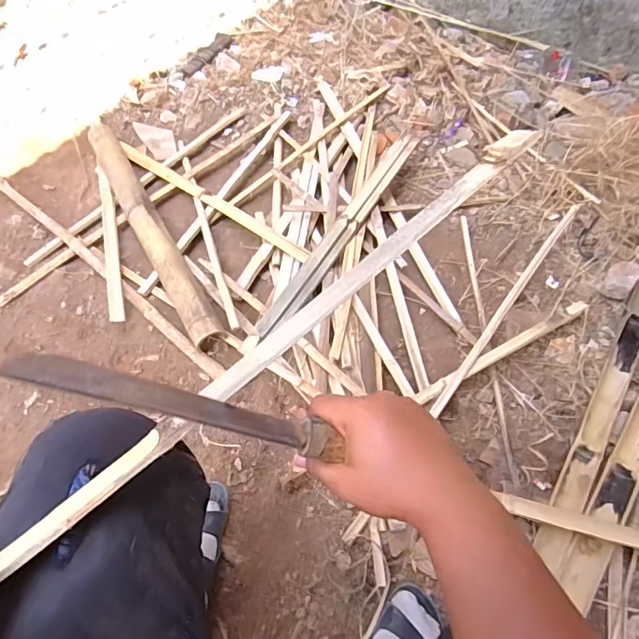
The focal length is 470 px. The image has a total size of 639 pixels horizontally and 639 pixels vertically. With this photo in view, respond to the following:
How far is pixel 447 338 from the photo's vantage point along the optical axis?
1050mm

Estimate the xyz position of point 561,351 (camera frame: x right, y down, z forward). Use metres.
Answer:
(0.521, 0.069, 1.035)

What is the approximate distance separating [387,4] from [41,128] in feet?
4.250

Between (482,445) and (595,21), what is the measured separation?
156.5cm

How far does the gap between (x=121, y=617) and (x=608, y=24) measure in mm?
2076

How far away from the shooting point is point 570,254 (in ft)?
3.995

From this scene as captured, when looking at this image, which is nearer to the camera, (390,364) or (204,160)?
(390,364)

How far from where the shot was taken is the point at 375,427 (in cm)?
33.8

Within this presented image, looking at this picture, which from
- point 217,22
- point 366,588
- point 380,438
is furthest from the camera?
point 217,22

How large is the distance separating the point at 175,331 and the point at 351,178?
2.046 feet

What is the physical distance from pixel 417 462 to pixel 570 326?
0.911m

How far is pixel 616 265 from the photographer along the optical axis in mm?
1140

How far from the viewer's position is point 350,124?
1391mm

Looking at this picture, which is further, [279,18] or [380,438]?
[279,18]

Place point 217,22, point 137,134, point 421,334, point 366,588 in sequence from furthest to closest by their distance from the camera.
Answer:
point 217,22, point 137,134, point 421,334, point 366,588

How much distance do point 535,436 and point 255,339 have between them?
57.2 centimetres

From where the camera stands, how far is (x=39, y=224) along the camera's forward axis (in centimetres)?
114.1

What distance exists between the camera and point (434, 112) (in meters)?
1.457

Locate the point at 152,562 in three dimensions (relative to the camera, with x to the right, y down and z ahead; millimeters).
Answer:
(-136, 199, 378)

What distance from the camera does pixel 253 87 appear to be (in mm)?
1527

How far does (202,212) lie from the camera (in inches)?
45.64

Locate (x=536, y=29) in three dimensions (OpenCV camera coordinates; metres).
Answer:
(0.779, -1.038, 1.752)

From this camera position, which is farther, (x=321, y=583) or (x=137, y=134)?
(x=137, y=134)
